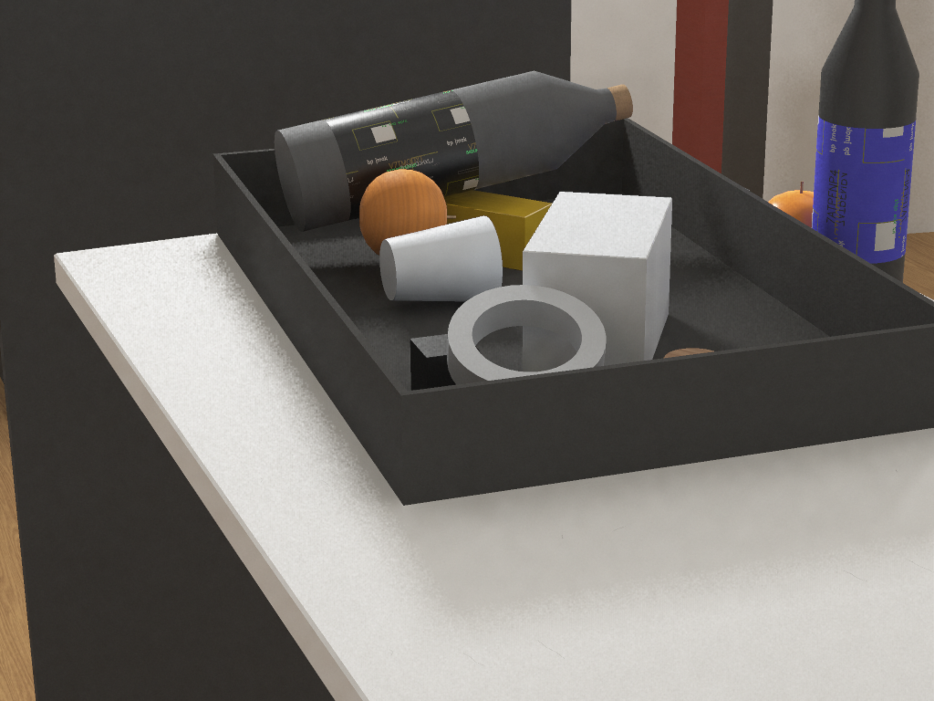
Depth-wise, which is further back, the bottle at column 441, row 141 or the spot at pixel column 506, row 441?
The bottle at column 441, row 141
How far is the box at column 602, row 273 to the cup at column 442, row 262? (Unit: m)
0.19 meters
Which object lies further away from the lens, the box at column 602, row 273 or the spot at pixel column 605, row 60?
The spot at pixel column 605, row 60
What's the distance to the cup at column 442, row 262 from the camera position? (Unit: m)
1.51 meters
Find the depth of the spot at pixel column 503, row 331. (Unit: m)
1.49 meters
Range to the spot at pixel column 742, row 57? (Unit: m)
3.49 meters
